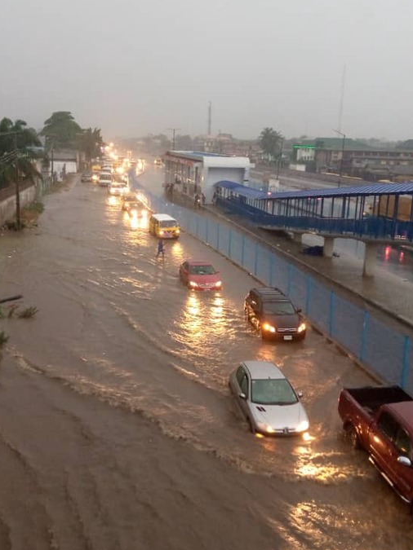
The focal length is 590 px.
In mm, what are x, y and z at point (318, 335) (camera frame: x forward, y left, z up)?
(20372, -3803, -2049)

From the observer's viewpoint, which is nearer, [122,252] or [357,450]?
[357,450]

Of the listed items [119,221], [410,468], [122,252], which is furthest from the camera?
[119,221]

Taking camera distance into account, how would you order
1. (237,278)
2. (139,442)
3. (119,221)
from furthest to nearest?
(119,221)
(237,278)
(139,442)

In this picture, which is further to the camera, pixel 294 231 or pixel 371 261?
pixel 294 231

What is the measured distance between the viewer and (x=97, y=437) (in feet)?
40.7

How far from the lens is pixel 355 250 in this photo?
4225cm

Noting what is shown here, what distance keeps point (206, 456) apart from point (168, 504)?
1.83 meters

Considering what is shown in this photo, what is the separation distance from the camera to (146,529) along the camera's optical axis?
368 inches

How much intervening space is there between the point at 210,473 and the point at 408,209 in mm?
37345

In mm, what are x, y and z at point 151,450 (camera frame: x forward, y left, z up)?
(11937, 1116, -3539)

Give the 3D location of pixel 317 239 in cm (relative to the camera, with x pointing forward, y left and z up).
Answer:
(4395, -817, 265)

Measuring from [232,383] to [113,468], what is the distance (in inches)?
170

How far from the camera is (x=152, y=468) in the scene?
1122 centimetres

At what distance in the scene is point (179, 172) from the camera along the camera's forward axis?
73233 mm

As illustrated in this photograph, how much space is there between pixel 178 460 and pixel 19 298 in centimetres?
1421

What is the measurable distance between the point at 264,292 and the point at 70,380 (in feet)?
27.4

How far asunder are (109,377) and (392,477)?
7.93 m

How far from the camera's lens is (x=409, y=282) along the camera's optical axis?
101ft

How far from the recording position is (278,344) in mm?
19354

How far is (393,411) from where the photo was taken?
10.9m

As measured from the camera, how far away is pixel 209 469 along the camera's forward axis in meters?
11.3

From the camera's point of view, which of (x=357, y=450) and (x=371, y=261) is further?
(x=371, y=261)
